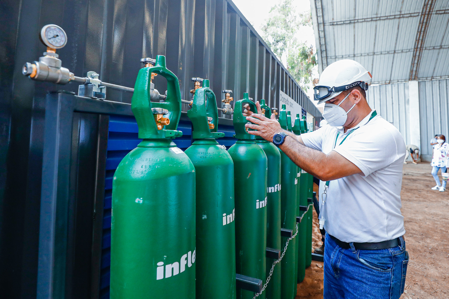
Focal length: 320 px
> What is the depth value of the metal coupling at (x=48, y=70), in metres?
0.804
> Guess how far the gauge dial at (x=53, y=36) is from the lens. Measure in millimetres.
809
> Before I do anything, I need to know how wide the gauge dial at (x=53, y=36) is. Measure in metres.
0.069
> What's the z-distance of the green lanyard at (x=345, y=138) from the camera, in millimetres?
1403
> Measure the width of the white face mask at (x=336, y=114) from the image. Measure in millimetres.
115
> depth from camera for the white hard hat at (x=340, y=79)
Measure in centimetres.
141.0
